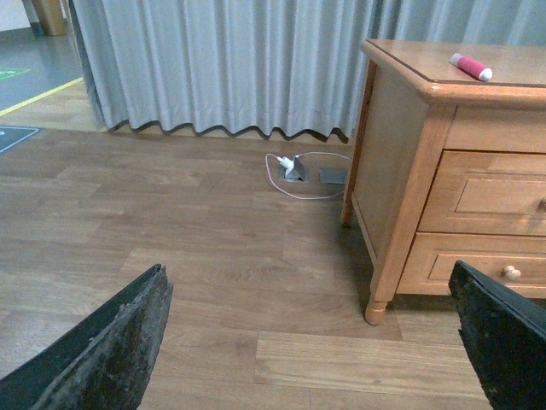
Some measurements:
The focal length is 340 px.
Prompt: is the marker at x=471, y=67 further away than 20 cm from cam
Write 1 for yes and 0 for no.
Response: 1

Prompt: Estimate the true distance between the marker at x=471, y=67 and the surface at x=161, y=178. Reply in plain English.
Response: roughly 104.7 cm

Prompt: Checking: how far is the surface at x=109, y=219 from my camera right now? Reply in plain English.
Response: About 103.7 cm.

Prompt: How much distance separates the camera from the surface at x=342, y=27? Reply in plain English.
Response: The depth is 135.9 cm.

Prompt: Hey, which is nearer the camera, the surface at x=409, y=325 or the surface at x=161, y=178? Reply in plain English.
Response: The surface at x=409, y=325, by the look of it.

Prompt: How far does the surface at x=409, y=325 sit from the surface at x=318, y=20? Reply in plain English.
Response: Just about 118.0 cm.

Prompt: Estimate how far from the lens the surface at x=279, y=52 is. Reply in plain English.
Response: The depth is 140.8 cm.

